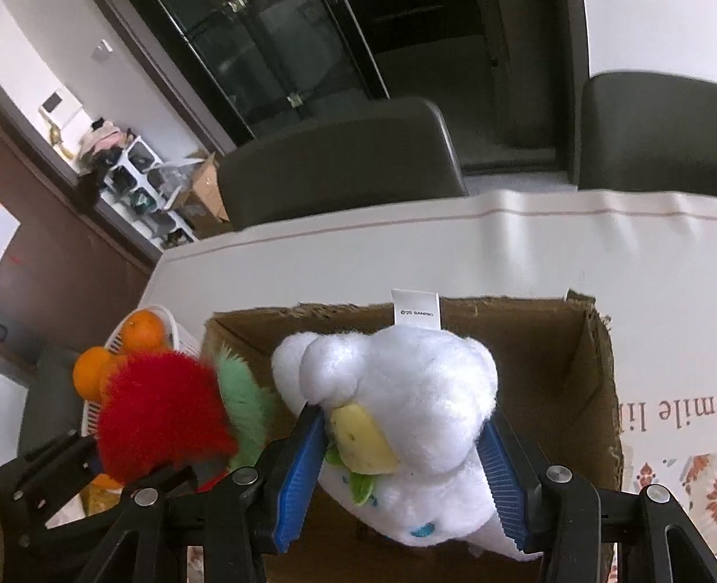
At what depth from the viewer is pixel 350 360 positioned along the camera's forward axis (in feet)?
0.35

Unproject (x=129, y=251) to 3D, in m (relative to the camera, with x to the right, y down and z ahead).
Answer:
(-1.357, -0.253, 1.744)

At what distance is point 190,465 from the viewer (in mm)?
119

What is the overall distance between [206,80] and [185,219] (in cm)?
73.1

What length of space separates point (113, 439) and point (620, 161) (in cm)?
51.9

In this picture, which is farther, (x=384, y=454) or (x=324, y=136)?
(x=324, y=136)

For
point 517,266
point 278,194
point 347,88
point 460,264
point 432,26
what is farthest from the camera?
point 432,26

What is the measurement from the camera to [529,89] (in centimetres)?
114.2

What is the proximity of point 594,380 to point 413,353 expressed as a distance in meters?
0.10

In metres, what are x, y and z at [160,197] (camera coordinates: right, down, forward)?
(-0.996, -0.477, 1.515)

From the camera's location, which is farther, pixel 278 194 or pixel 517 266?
pixel 278 194

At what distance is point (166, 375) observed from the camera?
12.7cm

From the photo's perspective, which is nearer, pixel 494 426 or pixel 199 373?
pixel 494 426

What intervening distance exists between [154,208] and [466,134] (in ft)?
5.27

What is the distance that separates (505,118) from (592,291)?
1.35 m

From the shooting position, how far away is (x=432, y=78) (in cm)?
204.3

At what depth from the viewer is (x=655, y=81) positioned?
10.03 inches

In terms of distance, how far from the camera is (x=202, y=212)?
5.202 ft

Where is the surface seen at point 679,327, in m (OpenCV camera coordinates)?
(0.289, 0.027, 0.219)

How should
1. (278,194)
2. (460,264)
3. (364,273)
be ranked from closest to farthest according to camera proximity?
1. (460,264)
2. (364,273)
3. (278,194)

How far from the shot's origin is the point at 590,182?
356mm

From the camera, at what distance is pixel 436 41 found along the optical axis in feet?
7.61

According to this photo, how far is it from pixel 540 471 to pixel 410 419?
0.124ft
